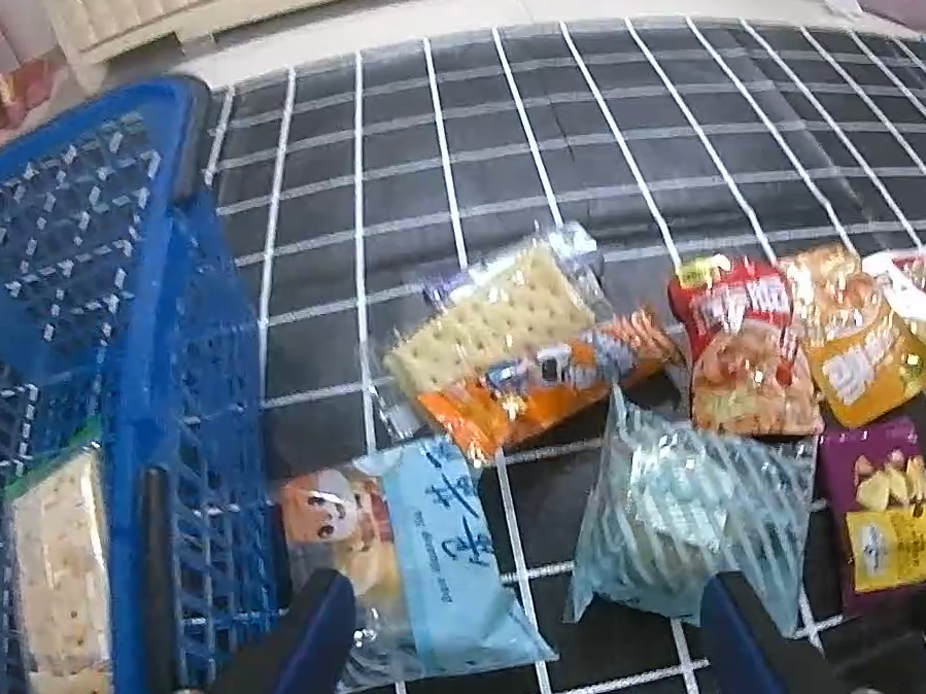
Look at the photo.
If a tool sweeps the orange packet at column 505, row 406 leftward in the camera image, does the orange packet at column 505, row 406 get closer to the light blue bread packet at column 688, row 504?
No.
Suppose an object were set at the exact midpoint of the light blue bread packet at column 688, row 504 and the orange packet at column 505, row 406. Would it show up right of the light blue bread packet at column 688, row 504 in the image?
No.
